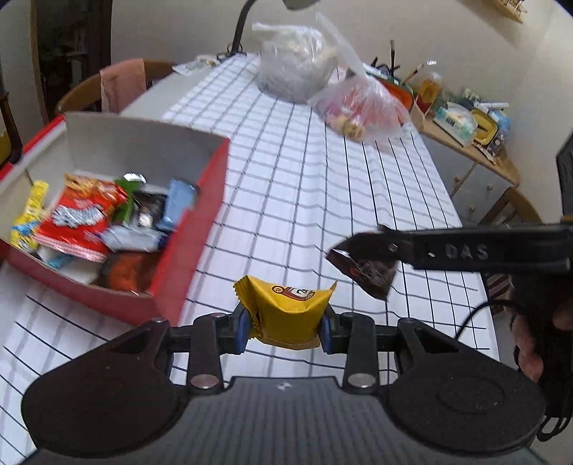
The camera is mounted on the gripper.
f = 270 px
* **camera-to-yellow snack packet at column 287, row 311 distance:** 114mm.
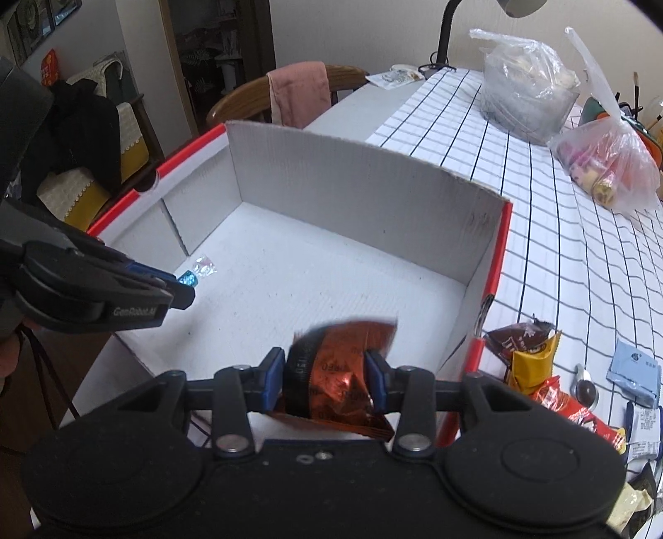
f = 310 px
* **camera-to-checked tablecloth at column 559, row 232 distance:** 320mm.
